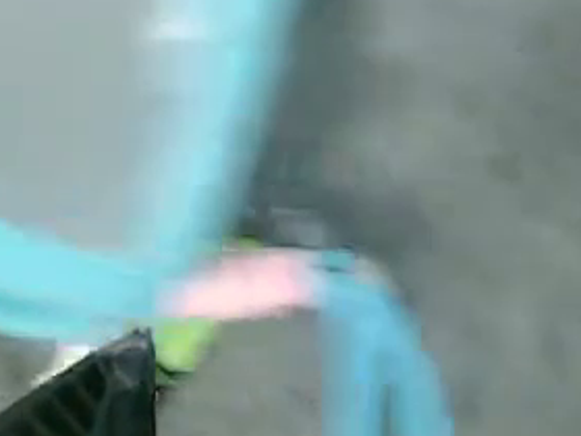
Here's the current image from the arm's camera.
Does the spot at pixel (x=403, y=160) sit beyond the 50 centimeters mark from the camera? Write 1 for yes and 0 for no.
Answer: 0
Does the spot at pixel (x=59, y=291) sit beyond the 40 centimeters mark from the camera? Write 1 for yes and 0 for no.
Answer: 0
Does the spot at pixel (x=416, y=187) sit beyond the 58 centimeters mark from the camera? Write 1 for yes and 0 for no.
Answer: 0
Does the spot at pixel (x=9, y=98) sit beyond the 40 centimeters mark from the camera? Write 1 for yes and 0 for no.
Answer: 0
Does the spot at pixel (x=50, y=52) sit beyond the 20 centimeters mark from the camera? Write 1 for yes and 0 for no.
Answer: 1
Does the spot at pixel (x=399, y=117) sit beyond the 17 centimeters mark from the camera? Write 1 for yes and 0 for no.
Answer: 1
